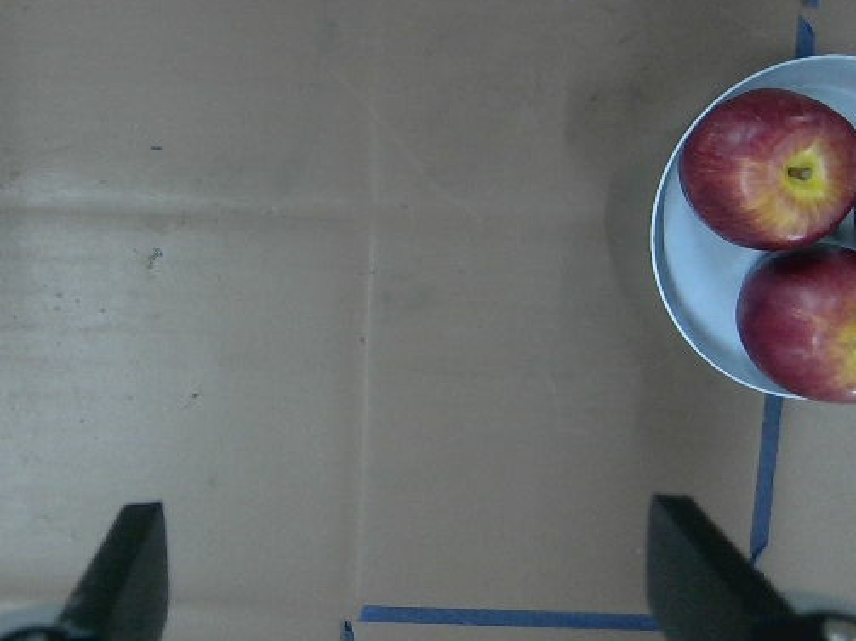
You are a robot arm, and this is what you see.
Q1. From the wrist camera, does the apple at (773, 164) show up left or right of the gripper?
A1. right

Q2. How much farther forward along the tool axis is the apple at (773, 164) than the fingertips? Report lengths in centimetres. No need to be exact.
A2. about 21 cm

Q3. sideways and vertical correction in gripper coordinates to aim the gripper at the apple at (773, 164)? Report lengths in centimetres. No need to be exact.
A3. 18 cm to the right and 7 cm up

